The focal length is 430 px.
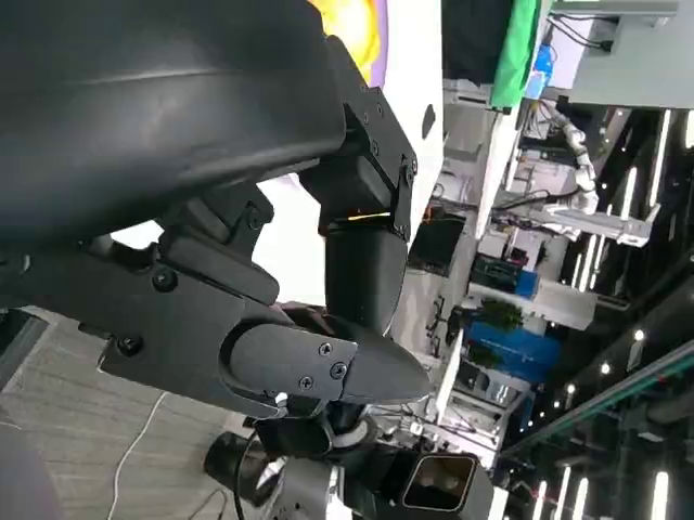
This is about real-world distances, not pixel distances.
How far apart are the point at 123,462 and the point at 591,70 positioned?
76.09 inches

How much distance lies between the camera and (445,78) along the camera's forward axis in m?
1.025

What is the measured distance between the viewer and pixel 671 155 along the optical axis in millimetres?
4306

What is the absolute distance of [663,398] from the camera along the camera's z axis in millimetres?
3674

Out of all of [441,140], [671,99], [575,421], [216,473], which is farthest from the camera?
[575,421]

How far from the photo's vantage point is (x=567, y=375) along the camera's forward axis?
519.3cm

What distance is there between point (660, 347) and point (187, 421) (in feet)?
14.525

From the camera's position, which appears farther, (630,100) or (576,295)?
(576,295)

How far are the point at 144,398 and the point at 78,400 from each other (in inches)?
9.93

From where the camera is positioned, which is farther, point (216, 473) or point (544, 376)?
point (544, 376)

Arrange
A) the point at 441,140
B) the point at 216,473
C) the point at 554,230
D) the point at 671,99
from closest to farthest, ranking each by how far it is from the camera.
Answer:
the point at 441,140 < the point at 671,99 < the point at 216,473 < the point at 554,230

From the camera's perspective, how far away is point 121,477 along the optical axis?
1.377 meters

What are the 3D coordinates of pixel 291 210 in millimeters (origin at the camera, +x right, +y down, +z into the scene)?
(-53, -44, 366)

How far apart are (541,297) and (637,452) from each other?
196.7 centimetres

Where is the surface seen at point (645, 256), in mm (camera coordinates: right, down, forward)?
(3383, -64, 4883)

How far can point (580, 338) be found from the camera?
16.995ft

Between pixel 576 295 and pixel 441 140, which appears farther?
pixel 576 295

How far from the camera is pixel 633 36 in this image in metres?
1.290

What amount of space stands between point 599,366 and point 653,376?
1.135 m

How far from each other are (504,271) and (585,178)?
339.7 cm

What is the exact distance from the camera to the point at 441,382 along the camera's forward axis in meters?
3.171

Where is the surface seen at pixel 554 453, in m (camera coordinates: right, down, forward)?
(2.400, 2.292, 5.031)

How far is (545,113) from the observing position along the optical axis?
2.442 meters
